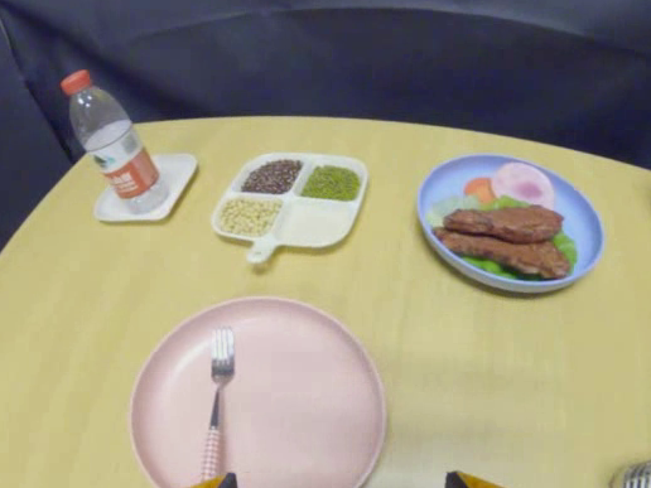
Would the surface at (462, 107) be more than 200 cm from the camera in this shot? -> Nope
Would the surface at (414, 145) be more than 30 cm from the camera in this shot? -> Yep
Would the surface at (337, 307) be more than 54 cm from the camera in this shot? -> Nope
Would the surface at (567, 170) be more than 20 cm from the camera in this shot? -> Yep
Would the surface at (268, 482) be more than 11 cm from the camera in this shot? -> Yep
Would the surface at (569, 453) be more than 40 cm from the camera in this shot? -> Nope
